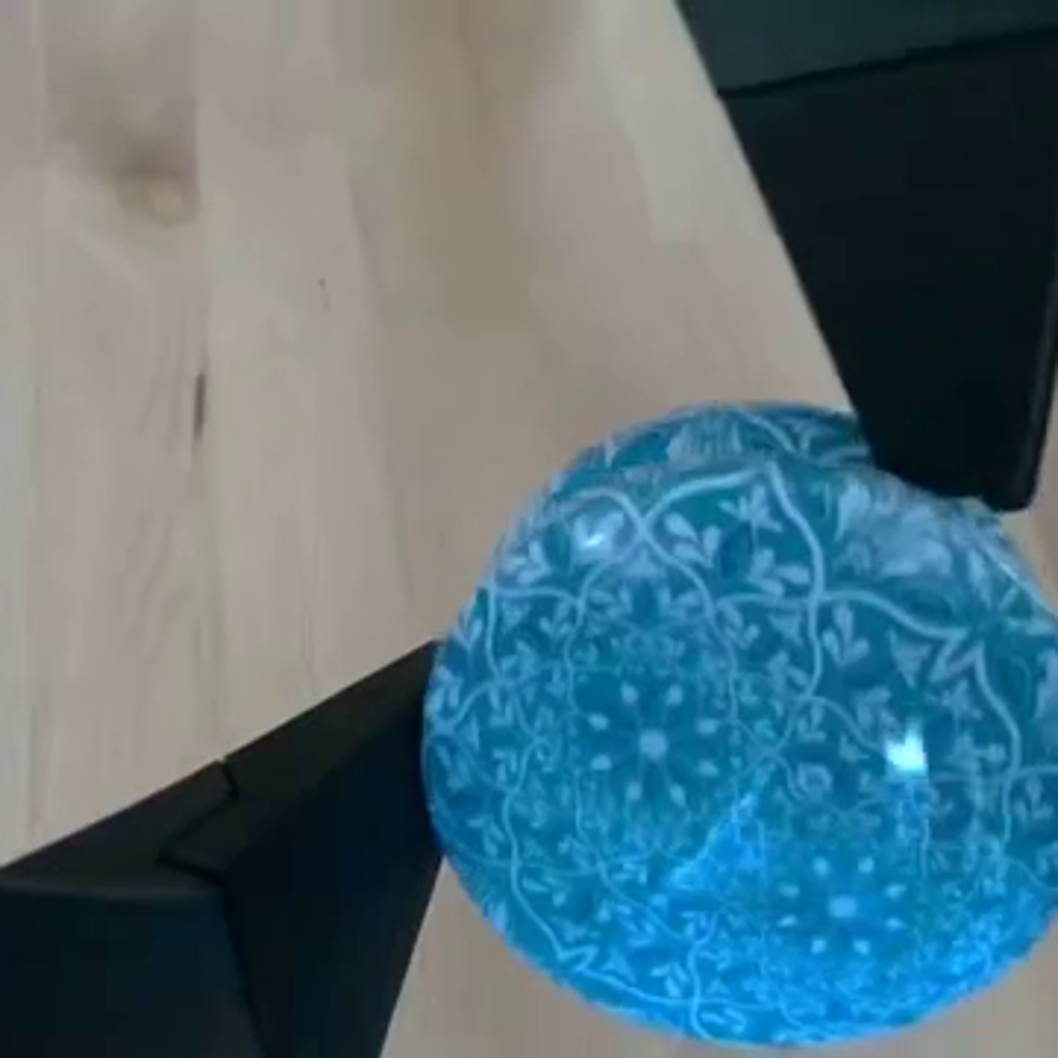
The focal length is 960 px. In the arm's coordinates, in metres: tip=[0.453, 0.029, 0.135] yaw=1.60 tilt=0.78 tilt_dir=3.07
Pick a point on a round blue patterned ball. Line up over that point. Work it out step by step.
Round blue patterned ball: pixel (756, 733)
Where the gripper would land: (758, 685)
Offset right in the image: about -0.004 m
Offset up in the image: about -0.010 m
Image right, in the arm's axes = (cos(yaw), sin(yaw)) = (cos(1.60), sin(1.60)) = (-0.029, 1.000)
Image up, in the arm's axes = (-sin(yaw), cos(yaw)) = (-1.000, -0.029)
Move = offset right * image right + offset up * image up = -0.004 * (-0.029, 1.000) + (-0.010) * (-1.000, -0.029) = (0.010, -0.004) m
Target = tip + move = (0.453, 0.029) + (0.010, -0.004) = (0.463, 0.025) m
Length of the move = sqrt(0.010^2 + (-0.004)^2) = 0.011 m
Already lined up (within 0.02 m)? 0.011 < 0.02, so yes
